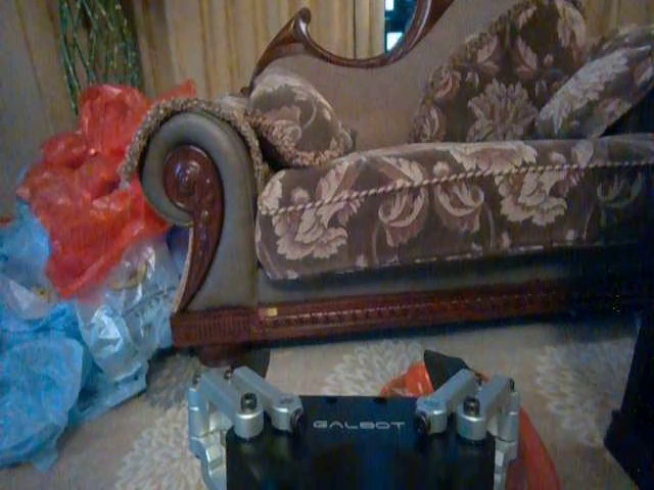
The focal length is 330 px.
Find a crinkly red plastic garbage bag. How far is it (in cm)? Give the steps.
Pixel: (92, 216)
Opposite edges: (75, 294), (117, 85)
Span in pixels = √((117 - 75)² + (294 - 85)²) = 213 px
Actual span ≈ 68.6 cm
Distance = focal length · actual span / span in pixels = 330 · 68.6 / 213 = 106.3 cm
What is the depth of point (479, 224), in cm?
89.4
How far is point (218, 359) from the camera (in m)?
1.063
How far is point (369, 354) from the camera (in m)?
1.089
